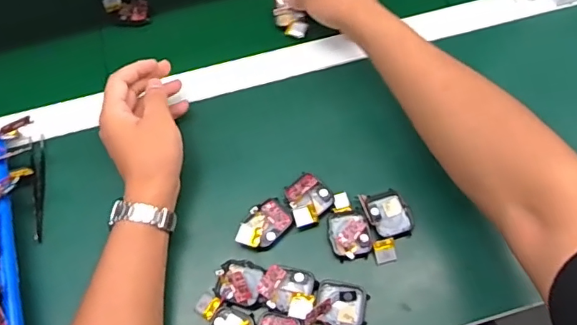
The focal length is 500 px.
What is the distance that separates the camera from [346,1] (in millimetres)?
485

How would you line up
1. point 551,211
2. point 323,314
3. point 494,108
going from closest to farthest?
point 551,211 < point 494,108 < point 323,314

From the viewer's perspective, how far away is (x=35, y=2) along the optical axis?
69.8cm

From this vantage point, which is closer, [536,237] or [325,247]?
[536,237]

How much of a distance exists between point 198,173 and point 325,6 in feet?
0.695

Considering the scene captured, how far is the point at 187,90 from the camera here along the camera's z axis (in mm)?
520

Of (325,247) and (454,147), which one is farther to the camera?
(325,247)

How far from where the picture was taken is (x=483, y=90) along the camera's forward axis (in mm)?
396

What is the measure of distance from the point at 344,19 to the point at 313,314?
0.279 m

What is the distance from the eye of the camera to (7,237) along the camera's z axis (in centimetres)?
44.2

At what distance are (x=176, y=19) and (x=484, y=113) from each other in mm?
375

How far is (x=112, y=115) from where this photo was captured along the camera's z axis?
1.436 feet

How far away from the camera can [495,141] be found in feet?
1.238

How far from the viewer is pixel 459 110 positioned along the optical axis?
39.8 cm

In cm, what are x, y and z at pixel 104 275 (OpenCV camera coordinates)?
(-14.7, 9.1, 39.6)

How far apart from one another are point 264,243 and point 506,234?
0.204 metres

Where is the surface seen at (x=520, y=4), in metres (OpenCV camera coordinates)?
(0.269, -0.184, 0.575)

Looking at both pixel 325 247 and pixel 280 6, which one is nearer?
pixel 325 247

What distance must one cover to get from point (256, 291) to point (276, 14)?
12.57 inches

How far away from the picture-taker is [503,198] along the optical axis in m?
0.375

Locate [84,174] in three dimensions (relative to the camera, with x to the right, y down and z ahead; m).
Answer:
(-0.213, 0.012, 0.518)

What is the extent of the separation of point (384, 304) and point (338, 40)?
27.7 centimetres

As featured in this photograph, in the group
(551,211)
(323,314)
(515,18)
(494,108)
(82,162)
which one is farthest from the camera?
(515,18)
